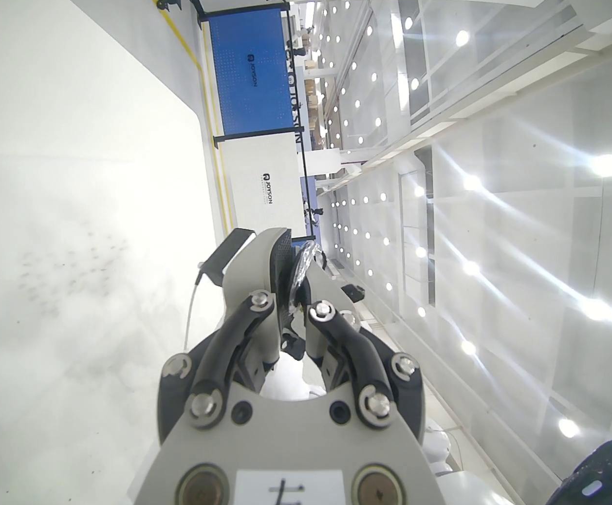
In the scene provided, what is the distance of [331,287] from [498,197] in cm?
488.3

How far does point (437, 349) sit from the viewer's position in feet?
16.92

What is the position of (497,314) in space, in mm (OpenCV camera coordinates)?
(3304, 1076, 3981)

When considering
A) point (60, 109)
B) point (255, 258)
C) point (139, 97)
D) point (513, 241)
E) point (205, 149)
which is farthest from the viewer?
point (513, 241)

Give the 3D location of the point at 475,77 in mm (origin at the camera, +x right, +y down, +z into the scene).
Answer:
(2678, -2762, 3509)

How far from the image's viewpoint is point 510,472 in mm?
3631

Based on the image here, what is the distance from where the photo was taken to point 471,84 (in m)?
3.59

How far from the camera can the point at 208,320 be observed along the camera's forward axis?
60.2 centimetres

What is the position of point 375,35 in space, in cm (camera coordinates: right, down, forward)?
(160.1, -499.2, 512.6)

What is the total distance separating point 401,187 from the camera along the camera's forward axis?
5597mm

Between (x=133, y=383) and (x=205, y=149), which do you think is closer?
(x=133, y=383)

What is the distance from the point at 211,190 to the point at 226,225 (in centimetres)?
53.6

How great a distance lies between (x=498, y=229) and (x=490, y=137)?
1.51m

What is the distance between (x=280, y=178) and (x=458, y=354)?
490.5cm

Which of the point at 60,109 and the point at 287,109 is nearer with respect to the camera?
the point at 60,109

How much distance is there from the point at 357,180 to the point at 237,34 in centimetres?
515.3

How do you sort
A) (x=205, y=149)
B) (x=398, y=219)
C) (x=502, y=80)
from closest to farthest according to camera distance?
1. (x=205, y=149)
2. (x=502, y=80)
3. (x=398, y=219)

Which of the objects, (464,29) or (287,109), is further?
(464,29)

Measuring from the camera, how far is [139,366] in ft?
1.03

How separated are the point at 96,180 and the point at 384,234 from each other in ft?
21.55

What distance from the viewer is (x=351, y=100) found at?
20.494ft

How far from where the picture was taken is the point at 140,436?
0.30m

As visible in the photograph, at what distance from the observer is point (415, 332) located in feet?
18.66
